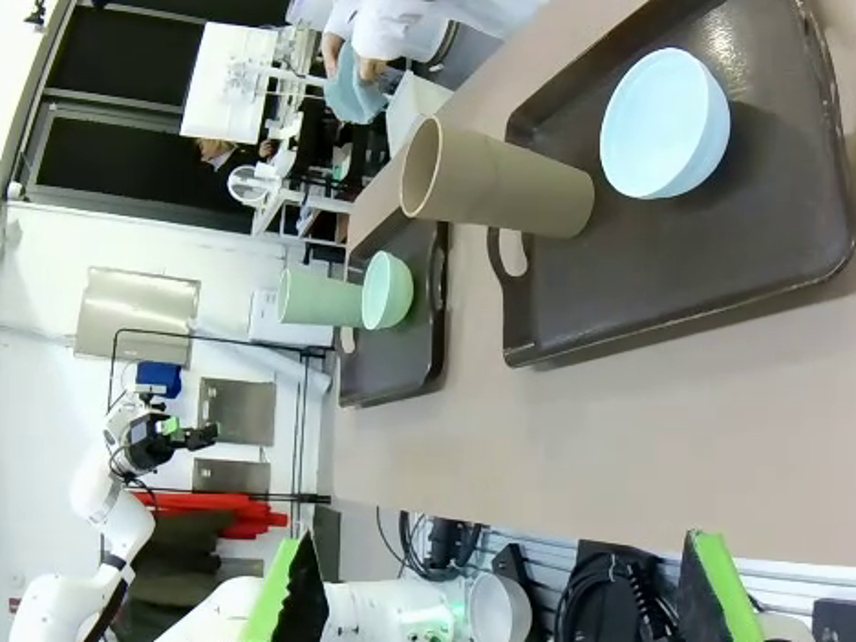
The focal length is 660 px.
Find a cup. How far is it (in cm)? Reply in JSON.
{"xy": [465, 174], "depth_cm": 51.6}
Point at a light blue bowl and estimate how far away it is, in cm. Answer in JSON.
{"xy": [668, 114], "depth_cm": 43.6}
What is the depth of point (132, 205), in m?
3.822
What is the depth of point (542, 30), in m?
0.713
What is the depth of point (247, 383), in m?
4.226
